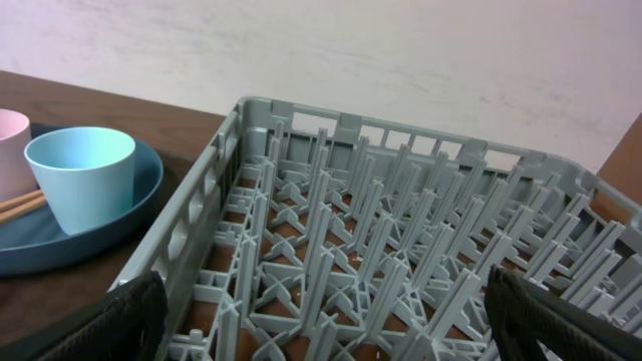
Checking the spot at <344, 97> against the spot at <302, 167>, the one with less depth is the spot at <302, 167>.
The camera is separated from the spot at <608, 187> by 42.3 cm.
The depth of the spot at <500, 150> is 46.6 cm.
From the lens, the spot at <589, 40> is about 51.5 cm away.
In this image, the depth of the spot at <596, 83> is roughly 54.7 cm.
